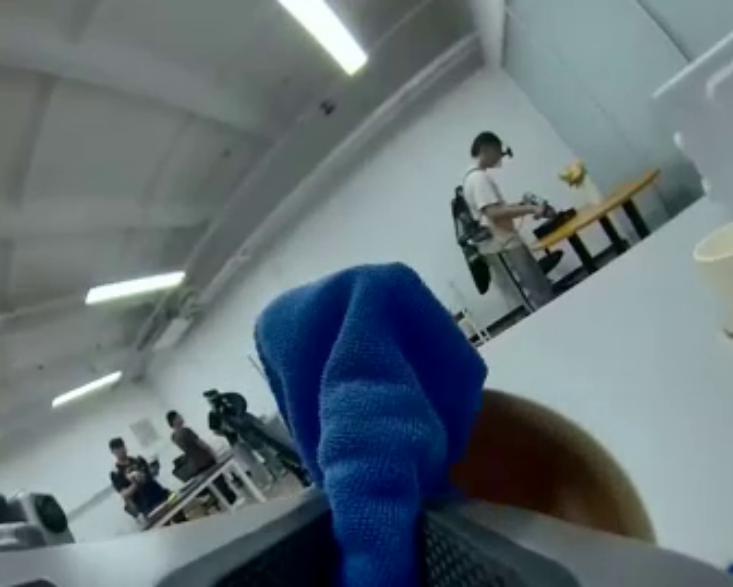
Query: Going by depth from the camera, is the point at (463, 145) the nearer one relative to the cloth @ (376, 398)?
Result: No
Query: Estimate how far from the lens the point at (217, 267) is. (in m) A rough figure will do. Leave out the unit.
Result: 4.43
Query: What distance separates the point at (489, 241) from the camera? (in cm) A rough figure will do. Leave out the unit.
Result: 242
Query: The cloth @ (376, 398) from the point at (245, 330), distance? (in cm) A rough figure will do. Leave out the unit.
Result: 525
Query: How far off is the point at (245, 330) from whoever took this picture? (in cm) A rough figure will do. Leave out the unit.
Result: 496
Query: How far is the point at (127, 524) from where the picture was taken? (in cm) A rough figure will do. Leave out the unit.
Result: 371
